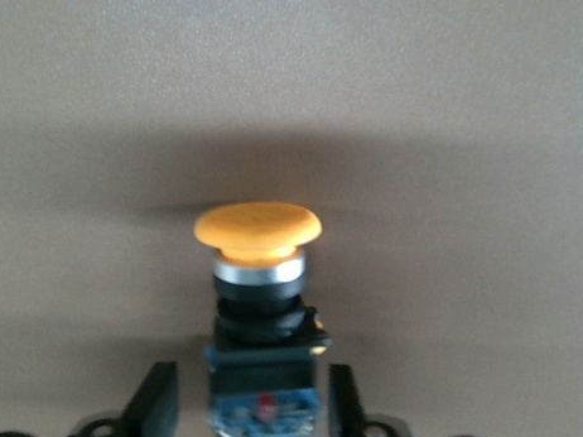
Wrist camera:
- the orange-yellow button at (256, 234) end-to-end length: 4 cm
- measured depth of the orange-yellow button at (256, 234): 15 cm
